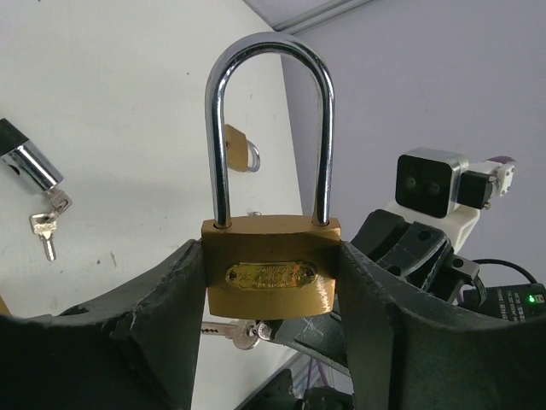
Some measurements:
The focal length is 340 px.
From where the picture was taken, the padlock at x=271, y=264 is about 13.4 centimeters away.
A gripper closing on the padlock at x=271, y=264 needs an opening of about 4.5 centimeters.
The longest measurement of the padlock at x=271, y=264 is around 10.8 centimeters.
